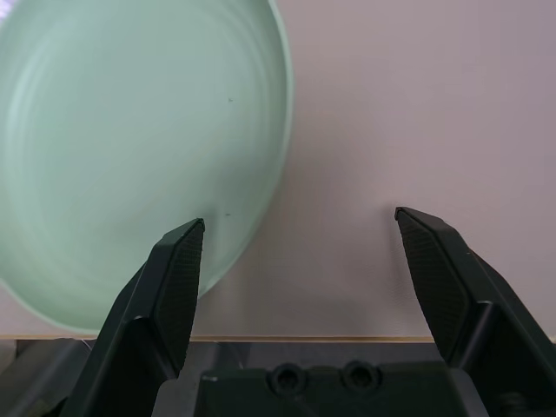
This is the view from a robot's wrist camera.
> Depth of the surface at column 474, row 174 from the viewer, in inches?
5.1 inches
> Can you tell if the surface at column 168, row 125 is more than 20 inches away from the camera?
No
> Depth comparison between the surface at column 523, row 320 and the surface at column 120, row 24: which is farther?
The surface at column 120, row 24
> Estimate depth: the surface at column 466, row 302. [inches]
3.2 inches
